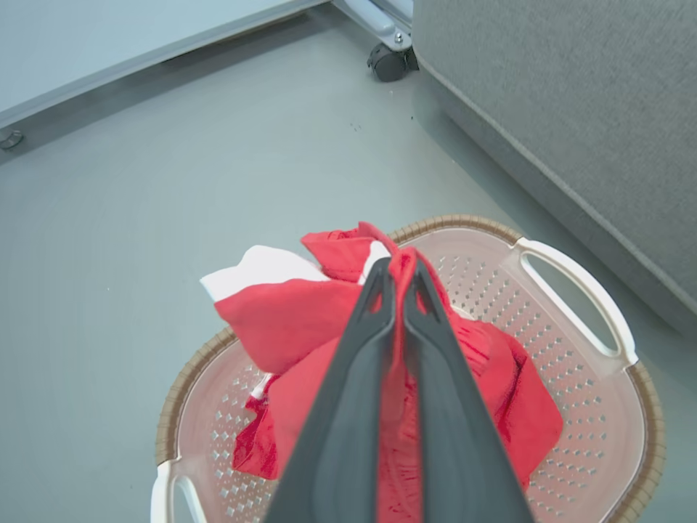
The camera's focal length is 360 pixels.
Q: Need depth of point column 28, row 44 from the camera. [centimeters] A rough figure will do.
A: Approximately 47 centimeters.
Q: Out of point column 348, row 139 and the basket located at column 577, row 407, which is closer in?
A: The basket located at column 577, row 407 is closer to the camera.
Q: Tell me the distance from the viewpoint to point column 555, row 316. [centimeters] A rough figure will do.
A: About 27 centimeters.
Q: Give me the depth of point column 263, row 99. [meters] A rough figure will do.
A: About 0.60 meters from the camera.
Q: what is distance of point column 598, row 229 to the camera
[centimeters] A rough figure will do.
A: Looks like 32 centimeters.
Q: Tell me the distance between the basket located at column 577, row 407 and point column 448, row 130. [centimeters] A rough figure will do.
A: I get 41 centimeters.
